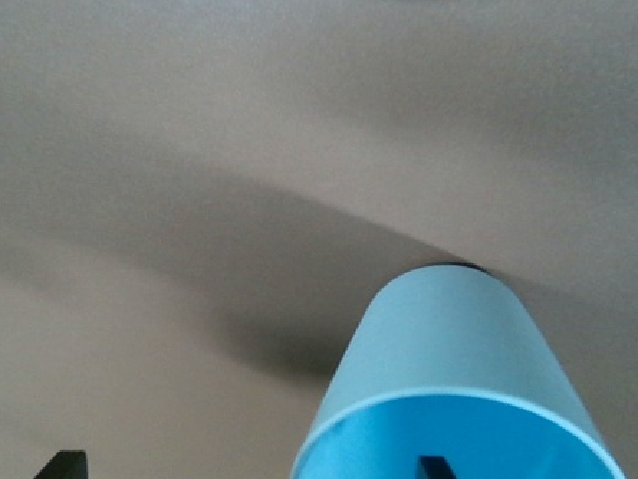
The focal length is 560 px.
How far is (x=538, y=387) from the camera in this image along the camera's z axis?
120 mm

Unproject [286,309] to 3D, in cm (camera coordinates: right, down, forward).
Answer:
(-1.2, 2.7, 20.9)

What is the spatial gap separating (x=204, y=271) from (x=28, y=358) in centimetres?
10.4

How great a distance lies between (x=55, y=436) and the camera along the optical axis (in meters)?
0.26

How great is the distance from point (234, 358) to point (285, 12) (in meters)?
0.13

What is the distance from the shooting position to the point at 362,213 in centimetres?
18.9

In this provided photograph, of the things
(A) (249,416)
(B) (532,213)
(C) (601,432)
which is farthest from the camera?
(A) (249,416)

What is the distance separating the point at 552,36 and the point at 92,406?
232 millimetres

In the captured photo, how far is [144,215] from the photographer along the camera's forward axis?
202mm

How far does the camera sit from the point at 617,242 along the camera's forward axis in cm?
18.0

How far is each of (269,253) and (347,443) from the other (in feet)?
0.23

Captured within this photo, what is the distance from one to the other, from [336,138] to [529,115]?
5.7 cm

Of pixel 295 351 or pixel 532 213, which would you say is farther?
pixel 295 351

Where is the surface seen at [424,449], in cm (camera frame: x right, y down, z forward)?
(3.6, 7.3, 19.0)

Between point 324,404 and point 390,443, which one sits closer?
point 324,404

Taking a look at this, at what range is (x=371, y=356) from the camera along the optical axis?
142mm

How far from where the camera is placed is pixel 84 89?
0.611 feet

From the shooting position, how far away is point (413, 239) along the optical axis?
19.0 cm

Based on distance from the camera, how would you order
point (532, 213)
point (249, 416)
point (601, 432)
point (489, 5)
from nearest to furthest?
1. point (489, 5)
2. point (532, 213)
3. point (601, 432)
4. point (249, 416)

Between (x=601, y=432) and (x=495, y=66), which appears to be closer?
(x=495, y=66)

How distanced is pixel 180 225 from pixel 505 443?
0.13 meters

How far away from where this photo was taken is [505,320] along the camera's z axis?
155mm

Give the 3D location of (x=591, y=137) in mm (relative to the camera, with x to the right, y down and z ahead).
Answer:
(79, -30, 168)
